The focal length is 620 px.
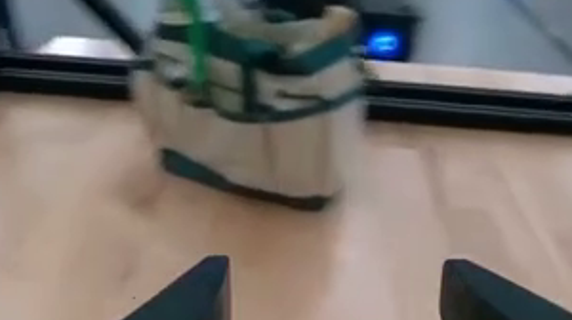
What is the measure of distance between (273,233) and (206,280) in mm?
403

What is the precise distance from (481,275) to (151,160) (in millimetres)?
509

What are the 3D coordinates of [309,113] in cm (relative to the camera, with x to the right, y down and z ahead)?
(1.8, -3.5, 46.8)

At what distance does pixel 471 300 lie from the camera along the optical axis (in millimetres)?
90

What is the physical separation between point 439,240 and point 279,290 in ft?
0.481

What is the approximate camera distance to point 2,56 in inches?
27.82

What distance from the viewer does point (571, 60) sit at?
11.144 feet

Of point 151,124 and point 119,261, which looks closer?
point 119,261

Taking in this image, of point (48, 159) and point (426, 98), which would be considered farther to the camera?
point (426, 98)

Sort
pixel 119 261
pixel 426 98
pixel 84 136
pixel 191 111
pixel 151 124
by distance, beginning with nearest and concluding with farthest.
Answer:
pixel 119 261, pixel 191 111, pixel 151 124, pixel 84 136, pixel 426 98

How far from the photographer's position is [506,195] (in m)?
0.570

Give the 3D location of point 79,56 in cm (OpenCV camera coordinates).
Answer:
(-24.5, -12.3, 73.7)

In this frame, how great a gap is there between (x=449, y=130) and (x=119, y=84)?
369 mm

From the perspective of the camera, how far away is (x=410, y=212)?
21.03 inches

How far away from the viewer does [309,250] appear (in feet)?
1.571

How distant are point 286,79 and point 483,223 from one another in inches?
8.45

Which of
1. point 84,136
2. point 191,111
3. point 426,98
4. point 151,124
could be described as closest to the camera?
point 191,111

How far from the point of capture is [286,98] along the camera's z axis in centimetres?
46.2

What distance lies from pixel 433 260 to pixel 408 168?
14.3cm

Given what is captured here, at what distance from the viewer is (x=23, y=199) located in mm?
513

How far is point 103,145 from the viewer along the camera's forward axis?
1.968 feet

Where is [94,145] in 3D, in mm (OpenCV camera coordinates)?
(-185, -14, 599)

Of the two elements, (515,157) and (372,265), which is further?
(515,157)
